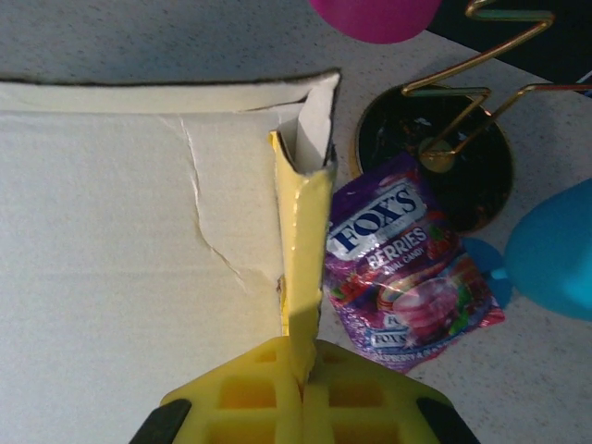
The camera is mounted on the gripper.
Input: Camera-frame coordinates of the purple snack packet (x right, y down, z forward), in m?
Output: (0.080, 0.045, 0.271)
